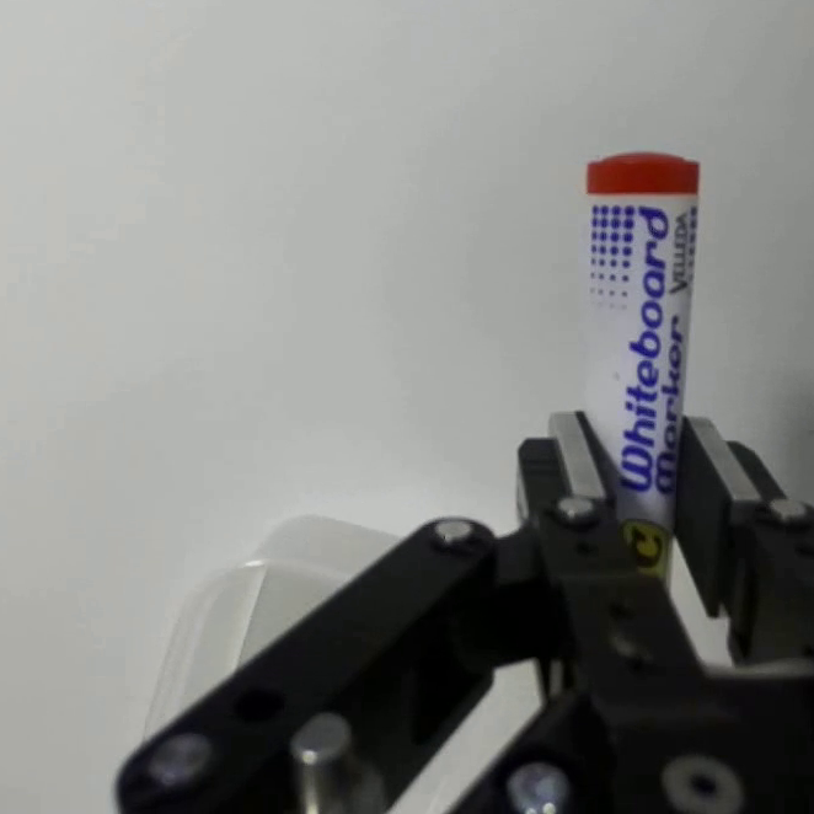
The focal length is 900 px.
(1) Compute the depth of the worktop seen at column 186, row 299 in camera coordinates. In metres, please.
Solution: 0.269 m.
(2) How far is the worktop seen at column 186, row 299 away from the marker seen at column 641, row 322 (metres)?
Solution: 0.162 m.
(3) How wide should I open the fingers to get around the marker seen at column 641, row 322 (metres)?
Solution: 0.018 m.
(4) Along the viewing direction, how far away is the marker seen at column 641, row 322 (metres)?
Solution: 0.157 m.
(5) Quick question, how long is the marker seen at column 641, row 322 (metres)?
Solution: 0.065 m.
